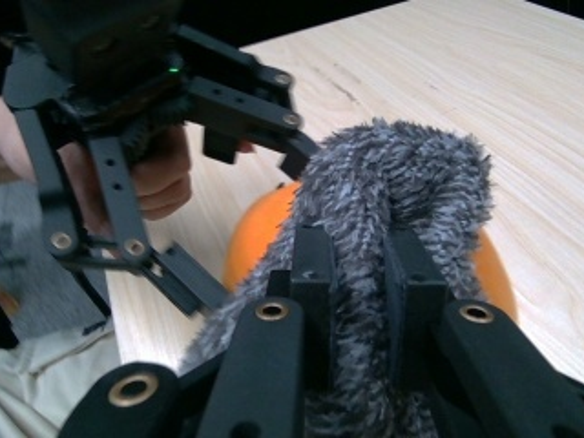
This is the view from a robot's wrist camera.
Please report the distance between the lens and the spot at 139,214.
From the look of it, the spot at 139,214 is 5.6 inches from the camera.
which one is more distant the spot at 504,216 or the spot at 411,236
Comparing how far the spot at 504,216 and the spot at 411,236 are from the camera, the farther is the spot at 504,216.
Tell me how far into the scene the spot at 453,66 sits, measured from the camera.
The estimated depth of the spot at 453,66 from the camera is 17.0 inches.
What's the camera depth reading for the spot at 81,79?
From the look of it, the spot at 81,79 is 5.9 inches from the camera.
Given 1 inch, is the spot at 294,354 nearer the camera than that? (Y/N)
N.
